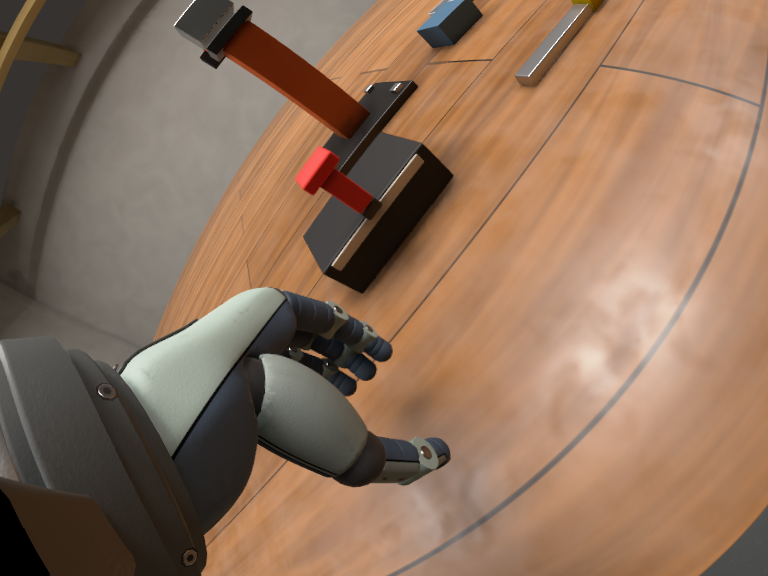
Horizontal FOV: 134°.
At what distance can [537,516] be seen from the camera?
12.1cm

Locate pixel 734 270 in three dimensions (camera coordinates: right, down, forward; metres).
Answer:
(0.167, -0.008, 0.092)

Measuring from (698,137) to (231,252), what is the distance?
0.811 m

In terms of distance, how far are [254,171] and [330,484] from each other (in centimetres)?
97.1

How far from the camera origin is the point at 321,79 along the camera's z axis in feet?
1.192

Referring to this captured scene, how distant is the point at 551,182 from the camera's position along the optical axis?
0.191 m

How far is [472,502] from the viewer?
147 mm

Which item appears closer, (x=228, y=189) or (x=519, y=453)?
(x=519, y=453)

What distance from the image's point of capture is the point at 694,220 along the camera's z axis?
0.114 metres

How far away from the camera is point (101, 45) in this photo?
1.657 meters

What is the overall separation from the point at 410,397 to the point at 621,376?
13.0cm

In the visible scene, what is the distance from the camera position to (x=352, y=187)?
217 mm

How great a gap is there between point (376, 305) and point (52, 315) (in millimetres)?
4648

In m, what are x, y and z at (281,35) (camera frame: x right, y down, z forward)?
(-1.004, -2.474, 2.448)

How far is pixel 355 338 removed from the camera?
15.7 cm

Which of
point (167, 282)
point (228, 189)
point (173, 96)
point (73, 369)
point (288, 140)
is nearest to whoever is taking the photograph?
point (73, 369)

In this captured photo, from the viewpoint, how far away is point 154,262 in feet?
10.038

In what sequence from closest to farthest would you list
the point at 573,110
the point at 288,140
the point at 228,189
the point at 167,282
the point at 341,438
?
the point at 341,438 → the point at 573,110 → the point at 288,140 → the point at 228,189 → the point at 167,282

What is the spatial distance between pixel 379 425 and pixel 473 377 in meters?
0.078

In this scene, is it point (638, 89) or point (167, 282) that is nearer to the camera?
point (638, 89)

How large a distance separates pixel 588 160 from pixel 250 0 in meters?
3.590

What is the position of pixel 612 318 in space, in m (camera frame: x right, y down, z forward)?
(0.114, 0.015, 0.136)

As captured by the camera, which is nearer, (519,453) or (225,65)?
(519,453)
